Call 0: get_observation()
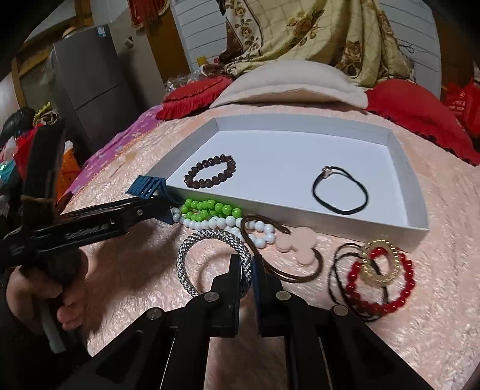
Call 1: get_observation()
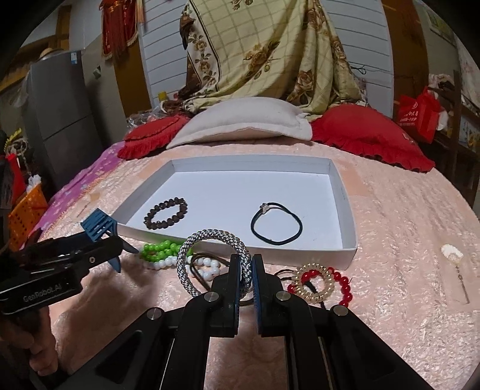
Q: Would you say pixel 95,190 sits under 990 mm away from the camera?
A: yes
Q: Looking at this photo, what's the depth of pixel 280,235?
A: roughly 216 mm
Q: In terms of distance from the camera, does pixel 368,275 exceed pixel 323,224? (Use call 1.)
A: no
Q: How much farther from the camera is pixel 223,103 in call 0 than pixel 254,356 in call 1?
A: 345 mm
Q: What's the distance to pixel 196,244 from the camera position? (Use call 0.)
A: roughly 176 mm
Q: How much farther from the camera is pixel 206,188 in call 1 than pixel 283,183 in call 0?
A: 112 mm
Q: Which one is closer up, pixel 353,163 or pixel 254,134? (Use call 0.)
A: pixel 353,163
